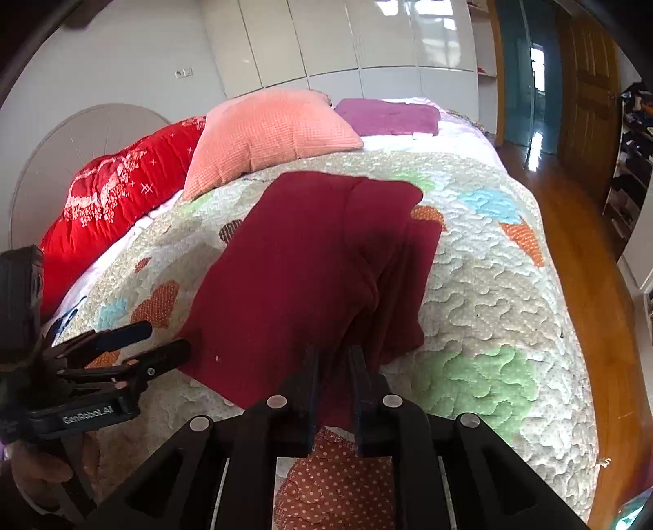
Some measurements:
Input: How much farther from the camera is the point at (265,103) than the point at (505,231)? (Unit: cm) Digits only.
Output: 20.1
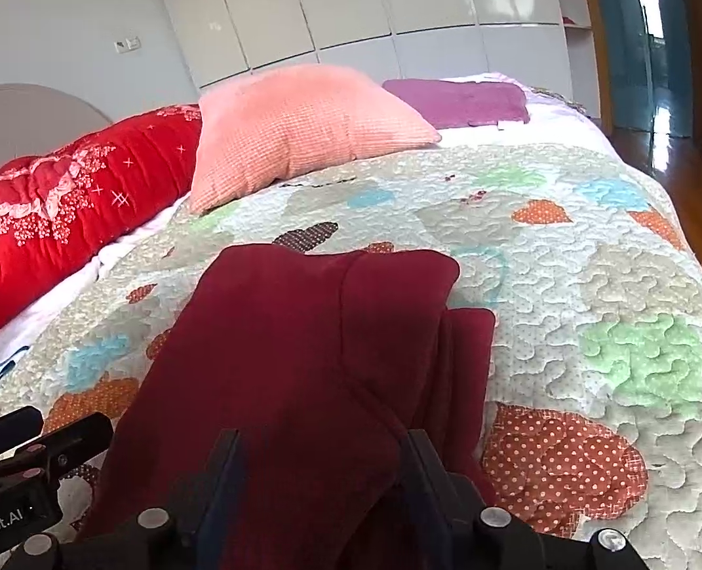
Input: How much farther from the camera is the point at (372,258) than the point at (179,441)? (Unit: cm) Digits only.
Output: 10.6
